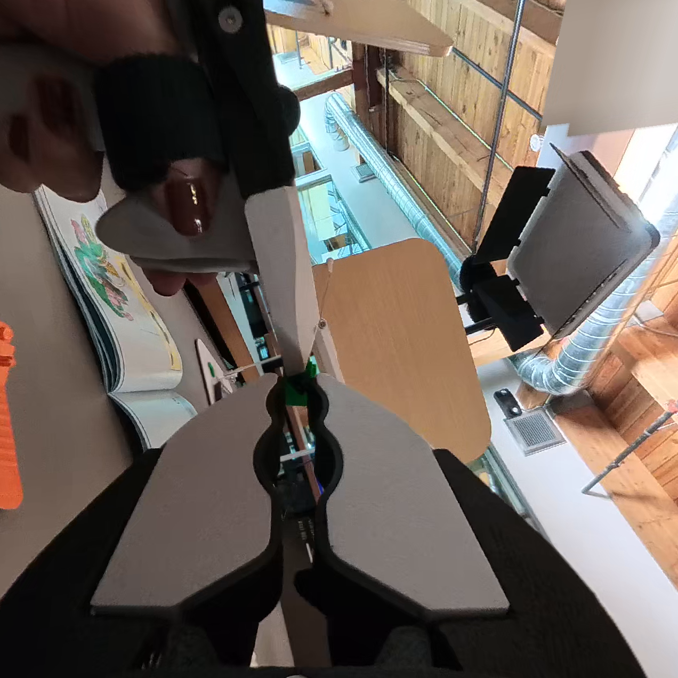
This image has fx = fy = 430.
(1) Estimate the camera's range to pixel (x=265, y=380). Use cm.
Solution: roughly 11.8 centimetres
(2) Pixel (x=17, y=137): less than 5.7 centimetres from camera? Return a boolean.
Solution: false
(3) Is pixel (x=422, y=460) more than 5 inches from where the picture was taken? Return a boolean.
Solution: false
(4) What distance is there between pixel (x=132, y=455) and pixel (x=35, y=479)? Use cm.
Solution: roughly 9.6 centimetres
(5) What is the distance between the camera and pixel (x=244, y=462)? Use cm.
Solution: roughly 8.6 centimetres
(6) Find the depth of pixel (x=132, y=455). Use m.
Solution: roughly 0.250 metres
